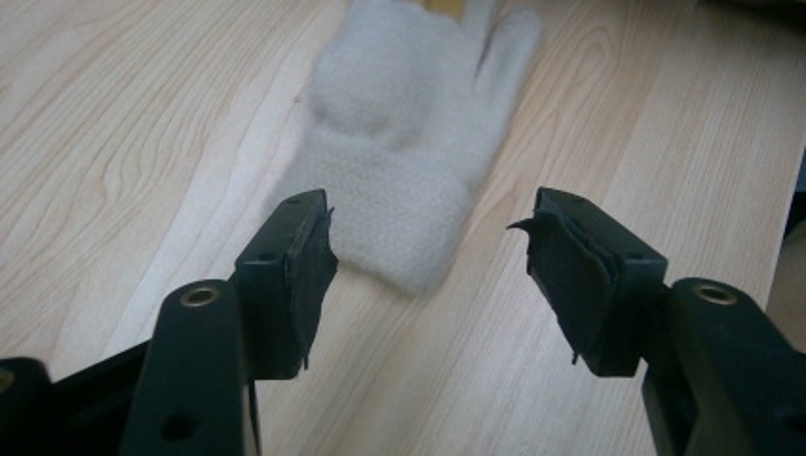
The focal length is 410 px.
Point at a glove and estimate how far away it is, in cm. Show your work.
Position in the image: (419, 78)
Edges: (308, 95), (491, 159)
Size in pixels = √((491 − 308)² + (159 − 95)²) = 194 px
True size ≈ 8.7 cm
Distance = focal length × true size / size in pixels = 410 × 8.7 / 194 = 18.4 cm
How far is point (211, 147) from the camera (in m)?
0.191
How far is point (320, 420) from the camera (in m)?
0.154
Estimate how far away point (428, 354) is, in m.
0.165
